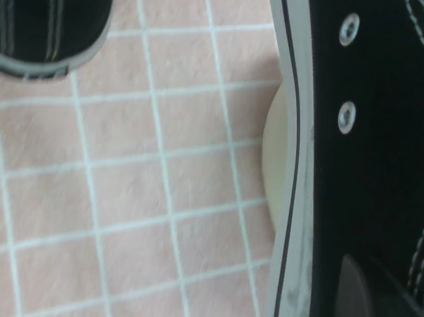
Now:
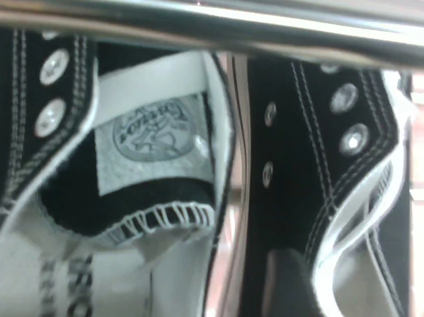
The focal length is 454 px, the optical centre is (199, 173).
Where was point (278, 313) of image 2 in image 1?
on the gripper
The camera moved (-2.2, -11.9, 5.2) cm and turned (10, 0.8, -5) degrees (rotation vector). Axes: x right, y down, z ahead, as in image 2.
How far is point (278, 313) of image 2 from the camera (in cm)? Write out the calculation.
Match in image 1: it moves with the camera, so can't triangulate
Depth by eye ~ 9.0 cm
